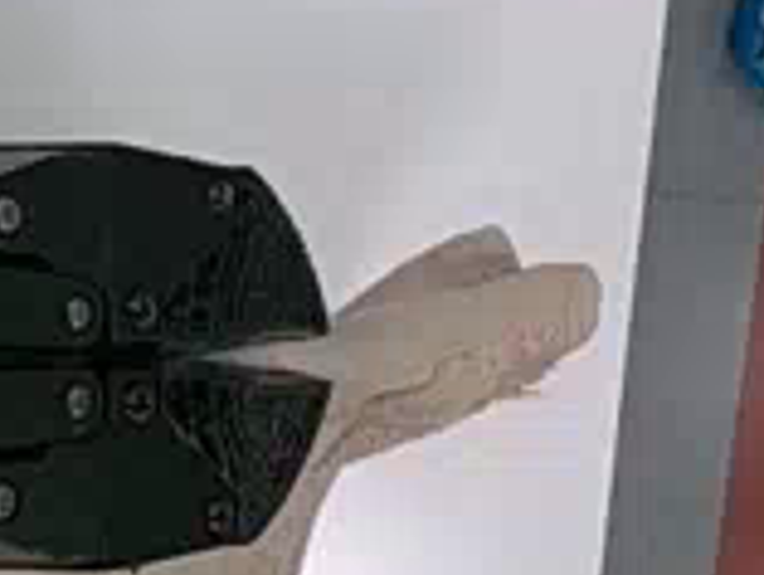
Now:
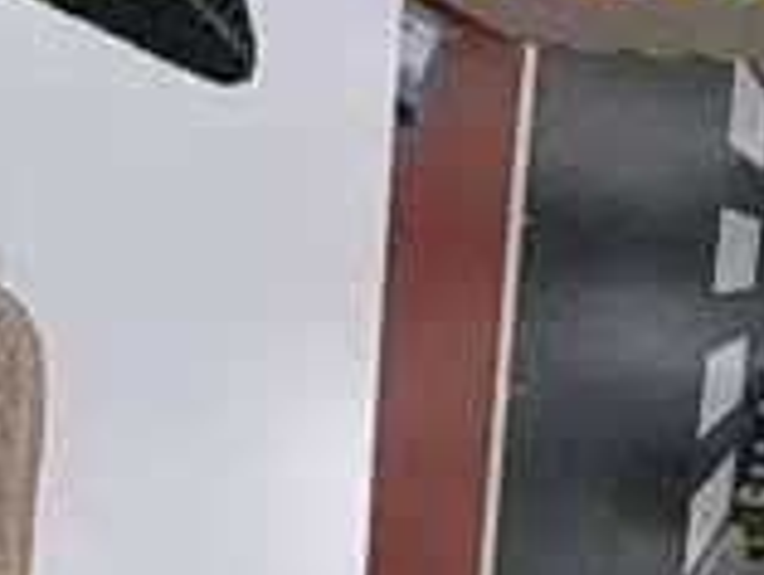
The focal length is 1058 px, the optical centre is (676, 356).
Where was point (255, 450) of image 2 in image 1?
out of view
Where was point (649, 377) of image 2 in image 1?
out of view
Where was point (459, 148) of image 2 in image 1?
out of view
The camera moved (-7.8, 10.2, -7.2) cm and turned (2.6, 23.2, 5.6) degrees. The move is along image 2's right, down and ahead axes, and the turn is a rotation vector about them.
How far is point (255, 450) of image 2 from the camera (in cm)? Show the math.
Match in image 1: out of view, so can't triangulate
Depth: about 44.8 cm
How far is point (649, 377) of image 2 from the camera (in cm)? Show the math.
Match in image 1: out of view, so can't triangulate
Depth: about 517.9 cm
